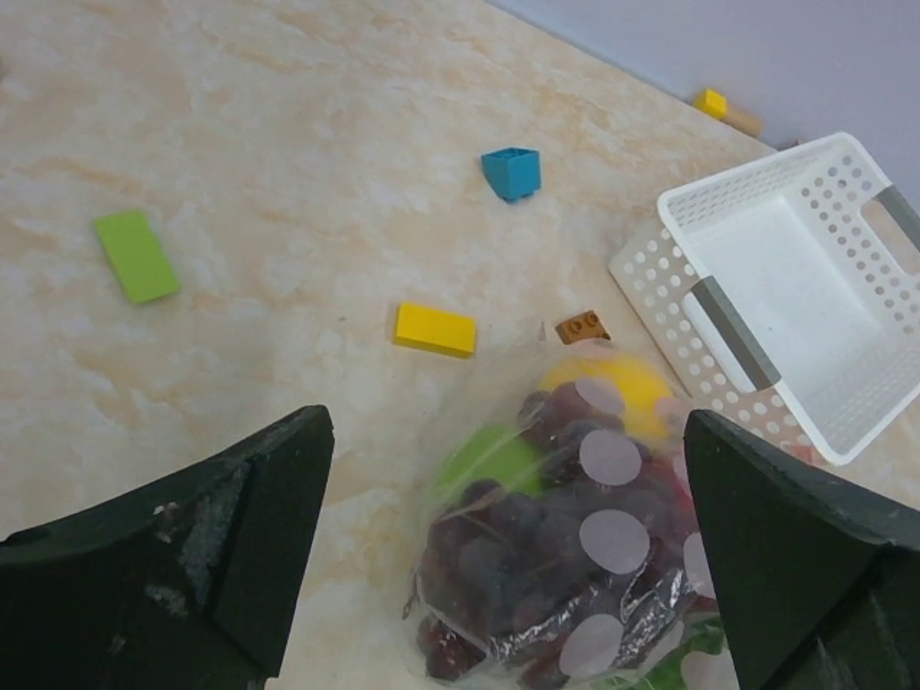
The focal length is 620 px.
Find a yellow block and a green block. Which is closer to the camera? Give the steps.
Yellow block: at (436, 331), depth: about 38.9 cm
Green block: at (144, 272), depth: about 32.9 cm
Compare the depths: 32.9 < 38.9
Answer: green block
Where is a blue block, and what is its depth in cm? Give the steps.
Pixel: (512, 164)
Edges: (487, 181), (540, 166)
Size in pixels = sqrt((540 - 487)^2 + (181 - 166)^2) = 55 px
Real size: about 4.1 cm
Depth = focal length * real size / size in pixels = 620 * 4.1 / 55 = 46.2 cm
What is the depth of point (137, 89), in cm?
38.9
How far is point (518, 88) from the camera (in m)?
0.537
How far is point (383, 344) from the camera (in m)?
0.383
